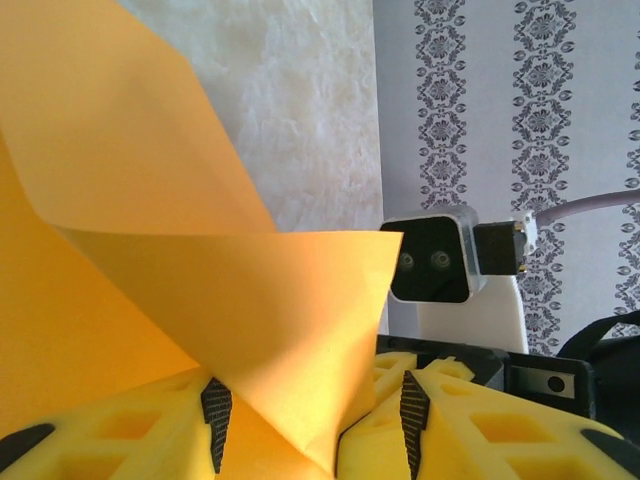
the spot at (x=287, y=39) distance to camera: 0.34 meters
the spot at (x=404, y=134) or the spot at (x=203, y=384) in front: the spot at (x=203, y=384)
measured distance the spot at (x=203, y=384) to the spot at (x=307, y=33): 0.37 meters
